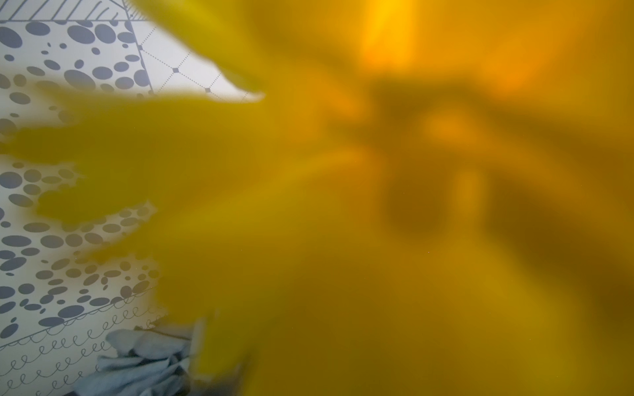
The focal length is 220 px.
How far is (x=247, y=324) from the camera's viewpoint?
70 millimetres

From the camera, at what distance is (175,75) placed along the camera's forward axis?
30.9cm

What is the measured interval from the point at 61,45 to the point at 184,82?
4.94 inches

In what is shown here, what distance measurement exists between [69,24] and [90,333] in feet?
1.241

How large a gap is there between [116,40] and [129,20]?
0.095 feet

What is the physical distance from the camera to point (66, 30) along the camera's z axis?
0.257 meters

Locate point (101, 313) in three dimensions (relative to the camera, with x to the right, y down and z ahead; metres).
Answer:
(-0.304, 0.163, 0.320)

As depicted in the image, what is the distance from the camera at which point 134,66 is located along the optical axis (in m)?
0.289

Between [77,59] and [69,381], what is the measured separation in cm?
41.1

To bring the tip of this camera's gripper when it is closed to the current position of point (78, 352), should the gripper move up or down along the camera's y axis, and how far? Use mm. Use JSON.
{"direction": "down", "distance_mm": 163}

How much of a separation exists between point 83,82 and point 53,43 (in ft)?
0.139

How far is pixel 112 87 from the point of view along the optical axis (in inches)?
11.17

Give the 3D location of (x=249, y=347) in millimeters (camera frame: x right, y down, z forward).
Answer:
(-20, 46, 71)

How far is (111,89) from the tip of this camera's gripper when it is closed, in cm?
36.3

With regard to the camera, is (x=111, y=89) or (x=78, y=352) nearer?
(x=111, y=89)

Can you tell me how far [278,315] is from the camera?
0.068 m

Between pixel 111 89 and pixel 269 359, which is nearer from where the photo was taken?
pixel 269 359

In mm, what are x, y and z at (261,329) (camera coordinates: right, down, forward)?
(-18, 45, 78)

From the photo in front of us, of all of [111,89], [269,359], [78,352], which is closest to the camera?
[269,359]

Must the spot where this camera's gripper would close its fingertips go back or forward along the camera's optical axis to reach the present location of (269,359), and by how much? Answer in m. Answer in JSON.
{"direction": "back", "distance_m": 0.037}

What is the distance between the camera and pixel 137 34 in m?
0.285

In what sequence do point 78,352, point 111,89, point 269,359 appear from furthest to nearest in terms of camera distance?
point 78,352 > point 111,89 > point 269,359

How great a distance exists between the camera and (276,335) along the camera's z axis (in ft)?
0.207

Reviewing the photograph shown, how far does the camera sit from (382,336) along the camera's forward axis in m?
0.062

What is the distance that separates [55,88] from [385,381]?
415mm
